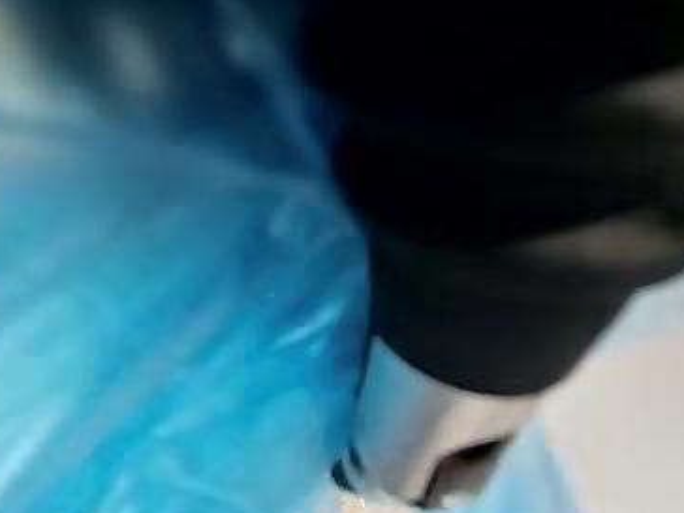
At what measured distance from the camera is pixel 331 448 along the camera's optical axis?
12.9 centimetres

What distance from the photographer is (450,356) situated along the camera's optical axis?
0.268ft

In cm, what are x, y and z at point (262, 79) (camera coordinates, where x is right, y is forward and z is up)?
(-1.4, 10.5, 3.2)

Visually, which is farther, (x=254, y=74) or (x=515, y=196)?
(x=254, y=74)

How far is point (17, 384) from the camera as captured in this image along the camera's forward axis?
4.08 inches

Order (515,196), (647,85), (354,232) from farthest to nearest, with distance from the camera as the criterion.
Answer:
(354,232)
(647,85)
(515,196)

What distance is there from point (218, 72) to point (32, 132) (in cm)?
3.6

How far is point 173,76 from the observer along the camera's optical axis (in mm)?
103

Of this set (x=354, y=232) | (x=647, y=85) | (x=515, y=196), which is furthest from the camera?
(x=354, y=232)

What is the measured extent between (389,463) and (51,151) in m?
0.09

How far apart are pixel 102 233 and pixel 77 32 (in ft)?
0.12

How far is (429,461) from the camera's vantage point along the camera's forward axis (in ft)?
0.33

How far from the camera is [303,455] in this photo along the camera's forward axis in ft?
0.42

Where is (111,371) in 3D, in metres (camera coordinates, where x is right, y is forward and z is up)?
(-0.047, 0.111, -0.024)

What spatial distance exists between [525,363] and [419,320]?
0.052ft

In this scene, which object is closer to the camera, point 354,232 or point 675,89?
point 675,89

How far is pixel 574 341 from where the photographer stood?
78mm

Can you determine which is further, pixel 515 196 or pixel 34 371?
pixel 34 371

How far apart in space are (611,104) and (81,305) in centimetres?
9.6

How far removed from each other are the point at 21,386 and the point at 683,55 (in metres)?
0.12

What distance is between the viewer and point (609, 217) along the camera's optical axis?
0.07 m

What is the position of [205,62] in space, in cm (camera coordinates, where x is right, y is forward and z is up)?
(-2.4, 10.3, 3.4)

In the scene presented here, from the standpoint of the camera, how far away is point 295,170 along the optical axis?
11.8 cm
